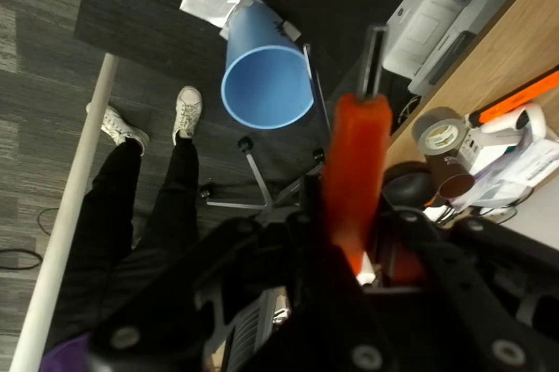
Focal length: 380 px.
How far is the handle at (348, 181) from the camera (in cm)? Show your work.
True size ~ 2.1 cm
Edge pixels: (321, 177), (380, 187)
Apparent size = sqrt((380 - 321)**2 + (187 - 177)**2) = 60 px
Distance from the camera = focal length * true size / apparent size = 380 * 2.1 / 60 = 13.3 cm
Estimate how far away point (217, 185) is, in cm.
201.4
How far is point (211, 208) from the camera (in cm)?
214.4
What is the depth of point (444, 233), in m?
0.128
